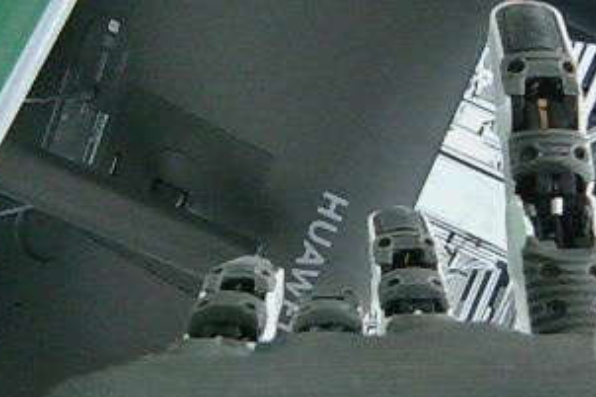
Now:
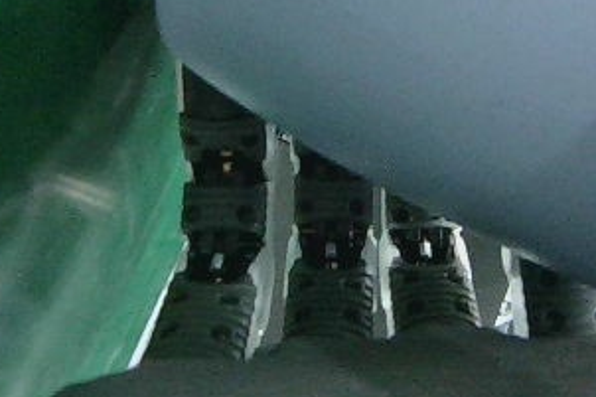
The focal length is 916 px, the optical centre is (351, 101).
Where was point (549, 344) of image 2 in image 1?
on the gripper
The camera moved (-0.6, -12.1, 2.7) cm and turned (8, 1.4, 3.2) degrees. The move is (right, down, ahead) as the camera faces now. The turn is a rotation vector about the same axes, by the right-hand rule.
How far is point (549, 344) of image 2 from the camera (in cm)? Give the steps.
Match in image 1: it moves with the camera, so can't triangulate
Depth by eye ≈ 9.8 cm
